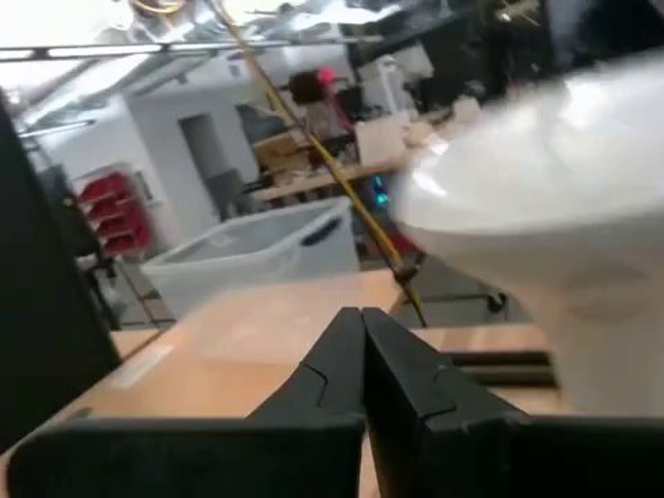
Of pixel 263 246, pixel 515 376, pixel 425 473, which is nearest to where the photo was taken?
pixel 425 473

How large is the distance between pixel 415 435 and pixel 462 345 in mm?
907

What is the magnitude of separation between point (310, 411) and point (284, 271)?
0.775 m

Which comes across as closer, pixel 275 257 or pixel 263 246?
pixel 275 257

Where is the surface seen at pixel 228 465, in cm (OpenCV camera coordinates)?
(-0.8, 1.7, 3.5)

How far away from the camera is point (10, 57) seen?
2696 mm

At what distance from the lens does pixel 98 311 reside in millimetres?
1065

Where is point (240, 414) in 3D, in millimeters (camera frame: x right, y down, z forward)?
(-181, 324, 870)

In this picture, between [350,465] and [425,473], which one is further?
[425,473]

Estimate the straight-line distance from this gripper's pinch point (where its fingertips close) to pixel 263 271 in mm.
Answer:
734

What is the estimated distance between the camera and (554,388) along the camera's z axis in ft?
2.316

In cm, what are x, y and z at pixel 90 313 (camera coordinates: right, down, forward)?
(-57.8, 15.4, 105.4)

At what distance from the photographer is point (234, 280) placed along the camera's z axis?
875 millimetres

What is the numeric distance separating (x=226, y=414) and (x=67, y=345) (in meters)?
0.434

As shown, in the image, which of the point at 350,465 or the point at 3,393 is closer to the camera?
the point at 350,465

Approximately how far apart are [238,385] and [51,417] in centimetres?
43.4

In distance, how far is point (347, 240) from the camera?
3.196 ft

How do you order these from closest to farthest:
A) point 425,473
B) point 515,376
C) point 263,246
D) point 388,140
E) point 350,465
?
point 350,465, point 425,473, point 515,376, point 263,246, point 388,140

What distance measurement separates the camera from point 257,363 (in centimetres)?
104.1

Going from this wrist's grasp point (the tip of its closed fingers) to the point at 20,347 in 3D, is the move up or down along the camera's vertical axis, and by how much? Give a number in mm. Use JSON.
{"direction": "down", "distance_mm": 190}

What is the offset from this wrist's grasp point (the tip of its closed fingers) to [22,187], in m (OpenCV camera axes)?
(-0.667, -0.151, 0.825)

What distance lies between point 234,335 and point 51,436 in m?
1.021

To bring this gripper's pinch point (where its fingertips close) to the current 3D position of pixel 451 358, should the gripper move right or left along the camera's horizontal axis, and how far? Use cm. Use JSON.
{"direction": "right", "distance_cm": 22.0}

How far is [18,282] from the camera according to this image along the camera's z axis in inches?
36.48

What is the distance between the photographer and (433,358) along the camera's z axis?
0.078 metres

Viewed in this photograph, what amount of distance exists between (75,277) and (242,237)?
15.83 inches

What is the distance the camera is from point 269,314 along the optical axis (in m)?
0.960
